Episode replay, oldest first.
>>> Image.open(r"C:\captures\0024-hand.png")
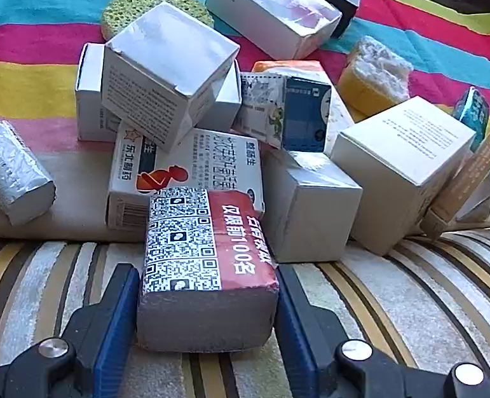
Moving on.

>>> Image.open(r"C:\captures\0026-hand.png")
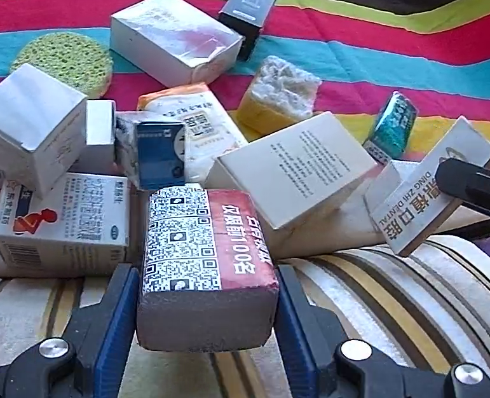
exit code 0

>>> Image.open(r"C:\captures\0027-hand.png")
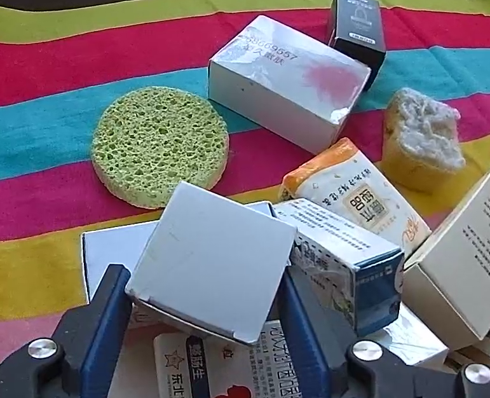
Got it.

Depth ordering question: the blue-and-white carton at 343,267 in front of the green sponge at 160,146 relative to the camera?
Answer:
yes
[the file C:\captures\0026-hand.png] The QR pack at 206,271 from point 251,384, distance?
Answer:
approx. 2.1 in
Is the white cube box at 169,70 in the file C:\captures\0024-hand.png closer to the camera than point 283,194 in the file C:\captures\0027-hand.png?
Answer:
yes
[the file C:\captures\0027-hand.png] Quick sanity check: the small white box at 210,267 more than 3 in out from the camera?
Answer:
yes
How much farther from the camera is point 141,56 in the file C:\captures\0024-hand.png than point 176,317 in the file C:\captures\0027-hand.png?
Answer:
1.3 in
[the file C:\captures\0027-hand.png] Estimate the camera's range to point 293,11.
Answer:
approx. 12.8 in
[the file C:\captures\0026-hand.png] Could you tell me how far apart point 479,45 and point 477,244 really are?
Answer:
approx. 13.8 in
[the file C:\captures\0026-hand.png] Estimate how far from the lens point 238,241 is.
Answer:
approx. 4.8 in
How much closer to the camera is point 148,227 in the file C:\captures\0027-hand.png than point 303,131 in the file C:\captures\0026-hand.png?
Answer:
2.9 in
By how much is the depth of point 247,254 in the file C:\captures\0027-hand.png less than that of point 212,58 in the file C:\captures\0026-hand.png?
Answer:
6.5 in
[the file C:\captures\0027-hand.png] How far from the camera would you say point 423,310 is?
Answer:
approx. 6.3 in
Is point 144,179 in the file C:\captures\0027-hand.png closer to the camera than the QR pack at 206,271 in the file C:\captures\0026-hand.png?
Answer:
no
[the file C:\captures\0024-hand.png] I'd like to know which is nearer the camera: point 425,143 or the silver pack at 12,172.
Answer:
the silver pack at 12,172
